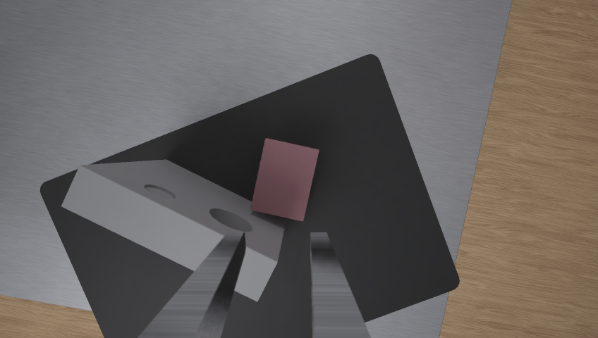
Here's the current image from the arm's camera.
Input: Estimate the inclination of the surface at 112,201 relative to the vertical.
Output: 90 deg
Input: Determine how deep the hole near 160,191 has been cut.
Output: 3 mm
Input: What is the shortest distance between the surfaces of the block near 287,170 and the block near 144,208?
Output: 6 mm
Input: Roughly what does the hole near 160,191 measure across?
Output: 30 mm
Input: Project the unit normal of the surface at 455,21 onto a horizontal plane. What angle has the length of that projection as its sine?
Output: 0 deg
